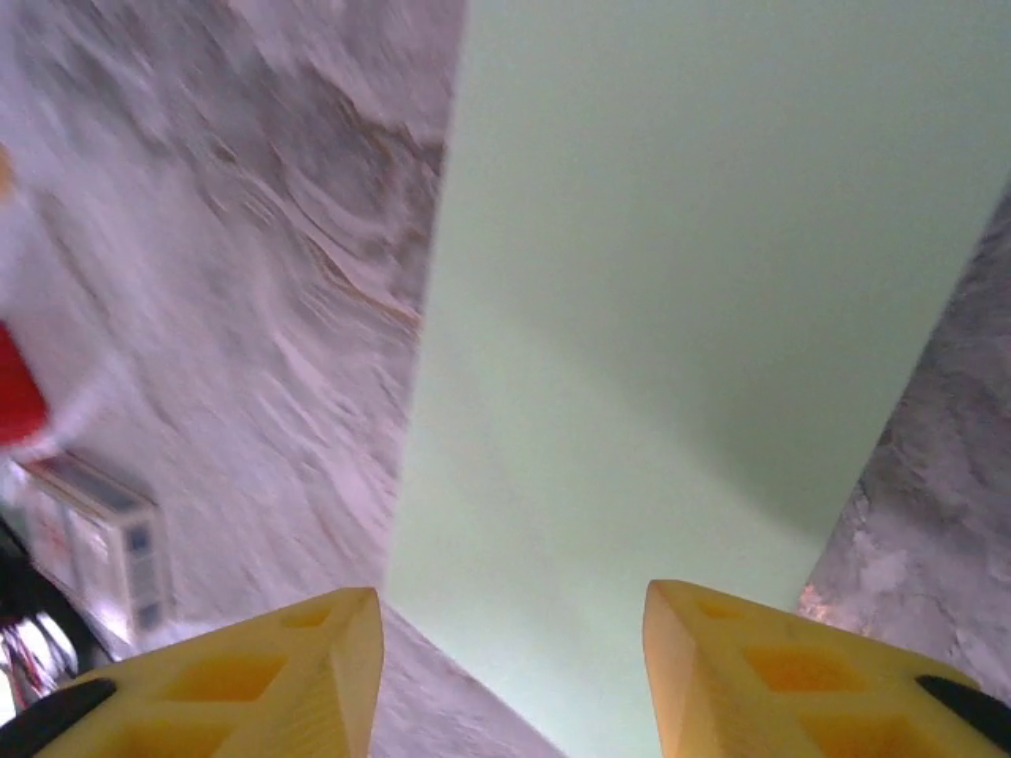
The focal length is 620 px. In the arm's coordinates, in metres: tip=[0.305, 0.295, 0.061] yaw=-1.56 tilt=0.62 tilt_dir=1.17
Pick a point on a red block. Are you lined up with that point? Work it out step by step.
Red block: pixel (22, 403)
Spot straight below the gripper: (634, 503)
Gap right in the picture ~ -0.299 m
Gap up in the picture ~ -0.012 m, after correcting for the viewing angle (in raw pixels, the point is above the landing spot)
Picture right, in the arm's axes = (cos(yaw), sin(yaw)) = (cos(-1.56), sin(-1.56)) = (0.011, -1.000)
Picture up, in the arm's axes = (-sin(yaw), cos(yaw)) = (1.000, 0.011)
Move = gap right * picture right + gap up * picture up = -0.299 * (0.011, -1.000) + (-0.012) * (1.000, 0.011) = (-0.015, 0.299) m
New position = tip + move = (0.305, 0.295) + (-0.015, 0.299) = (0.290, 0.594) m
Distance to move = sqrt((-0.015)**2 + 0.299**2) = 0.299 m
Lined up (within 0.02 m)? 0.299 >= 0.02, so no
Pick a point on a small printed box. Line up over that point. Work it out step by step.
Small printed box: pixel (111, 567)
Spot straight below the gripper: (634, 503)
Gap right in the picture ~ -0.217 m
Gap up in the picture ~ -0.070 m
Picture right, in the arm's axes = (cos(yaw), sin(yaw)) = (cos(-1.56), sin(-1.56)) = (0.011, -1.000)
Picture up, in the arm's axes = (-sin(yaw), cos(yaw)) = (1.000, 0.011)
Move = gap right * picture right + gap up * picture up = -0.217 * (0.011, -1.000) + (-0.070) * (1.000, 0.011) = (-0.072, 0.216) m
New position = tip + move = (0.305, 0.295) + (-0.072, 0.216) = (0.233, 0.511) m
Distance to move = sqrt((-0.072)**2 + 0.216**2) = 0.228 m
Lined up to begin with (within 0.02 m)? 0.228 >= 0.02, so no
